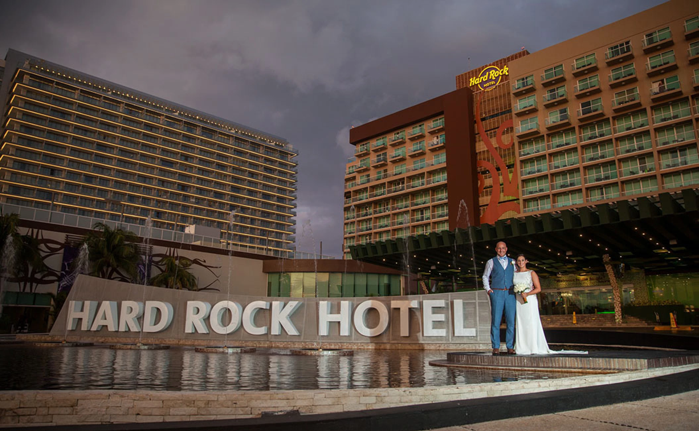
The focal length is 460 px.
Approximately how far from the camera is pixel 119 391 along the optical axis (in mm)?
5555

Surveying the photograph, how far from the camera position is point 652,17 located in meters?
47.8

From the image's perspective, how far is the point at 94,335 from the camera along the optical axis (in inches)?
830

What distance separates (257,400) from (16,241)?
116 feet

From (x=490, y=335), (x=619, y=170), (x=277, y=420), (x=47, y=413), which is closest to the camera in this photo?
(x=277, y=420)

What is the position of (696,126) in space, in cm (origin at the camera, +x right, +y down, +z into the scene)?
(3325, -849, 4403)

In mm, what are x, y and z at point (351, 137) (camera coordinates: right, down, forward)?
(424, -13250, 78375)

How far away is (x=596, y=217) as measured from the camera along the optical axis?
2872 cm

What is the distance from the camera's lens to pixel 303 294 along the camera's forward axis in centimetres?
4794

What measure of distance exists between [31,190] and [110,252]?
5530 cm

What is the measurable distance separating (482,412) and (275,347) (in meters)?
15.1

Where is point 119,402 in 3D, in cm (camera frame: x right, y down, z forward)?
(-272, 221, 543)

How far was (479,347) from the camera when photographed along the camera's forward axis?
53.3 feet

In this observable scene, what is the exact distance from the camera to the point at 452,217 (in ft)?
197

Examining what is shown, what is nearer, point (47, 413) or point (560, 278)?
point (47, 413)

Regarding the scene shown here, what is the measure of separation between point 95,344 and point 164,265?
21509 mm

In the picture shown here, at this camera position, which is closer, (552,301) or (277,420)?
(277,420)

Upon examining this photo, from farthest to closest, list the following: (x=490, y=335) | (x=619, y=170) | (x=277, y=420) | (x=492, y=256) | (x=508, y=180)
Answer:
(x=508, y=180)
(x=619, y=170)
(x=492, y=256)
(x=490, y=335)
(x=277, y=420)

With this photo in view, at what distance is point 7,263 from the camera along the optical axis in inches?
1302

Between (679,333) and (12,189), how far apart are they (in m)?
91.3

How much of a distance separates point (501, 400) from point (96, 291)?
22.3 meters

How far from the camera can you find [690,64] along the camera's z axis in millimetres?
45062
